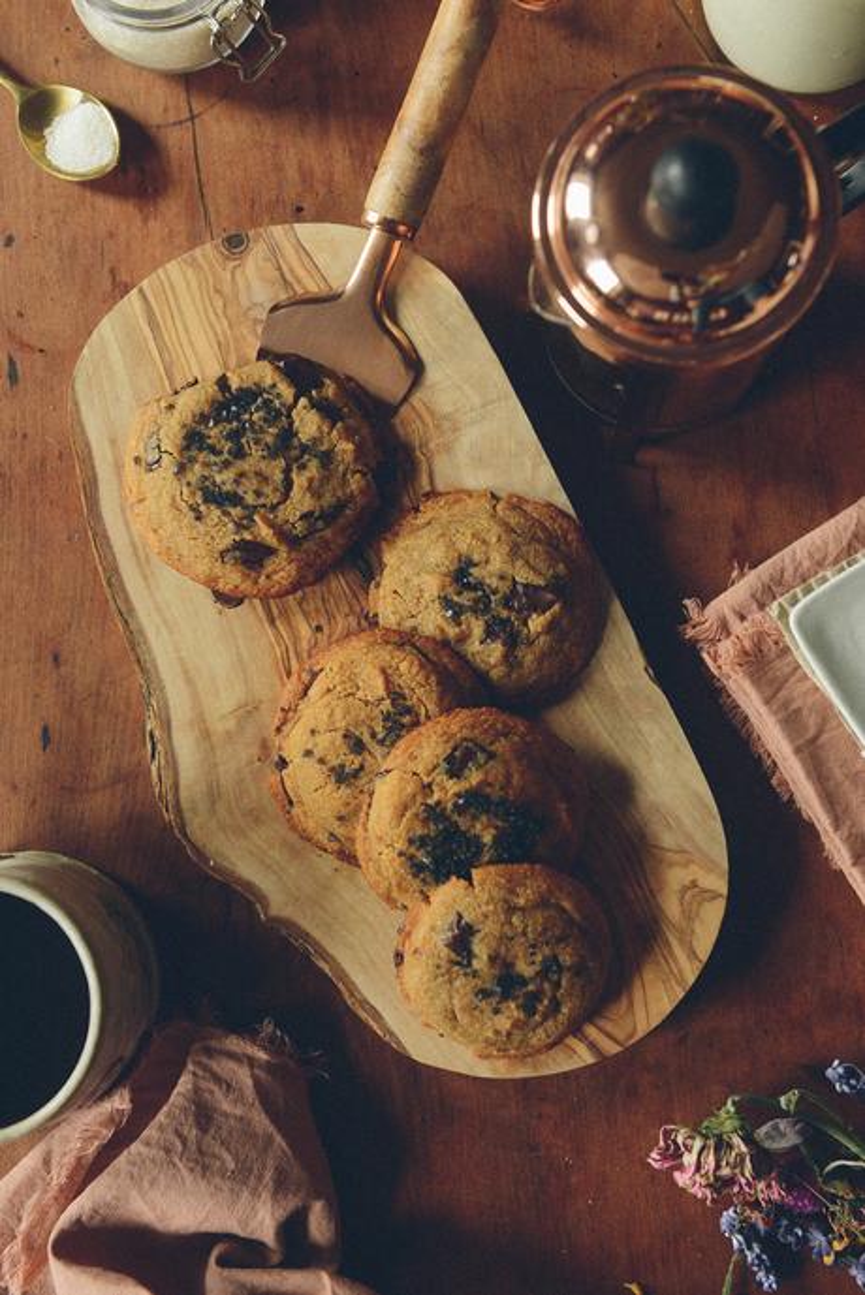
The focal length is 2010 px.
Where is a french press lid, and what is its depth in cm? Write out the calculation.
Location: (687, 215)
Endpoints: (536, 256), (833, 173)
Span in the image = √((833 − 536)² + (256 − 173)²) = 308 px
True span ≈ 10.3 cm
Depth = focal length × true span / span in the image = 2010 × 10.3 / 308 = 67.2 cm
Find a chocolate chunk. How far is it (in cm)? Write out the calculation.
Location: (442, 848)
Endpoints: (435, 805), (448, 878)
Span in the image = √((448 − 435)² + (878 − 805)²) = 74 px
True span ≈ 2.7 cm
Depth = focal length × true span / span in the image = 2010 × 2.7 / 74 = 73.3 cm
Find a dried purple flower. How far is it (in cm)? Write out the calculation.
Location: (707, 1162)
Endpoints: (659, 1141), (756, 1183)
Span in the image = √((756 − 659)² + (1183 − 1141)²) = 106 px
True span ≈ 4.1 cm
Depth = focal length × true span / span in the image = 2010 × 4.1 / 106 = 77.7 cm
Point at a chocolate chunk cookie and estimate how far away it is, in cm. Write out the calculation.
Location: (252, 478)
Endpoints: (130, 508), (377, 448)
Span in the image = √((377 − 130)² + (508 − 448)²) = 254 px
True span ≈ 9.4 cm
Depth = focal length × true span / span in the image = 2010 × 9.4 / 254 = 74.4 cm
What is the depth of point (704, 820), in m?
0.763
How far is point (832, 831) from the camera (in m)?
0.768
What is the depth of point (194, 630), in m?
0.772
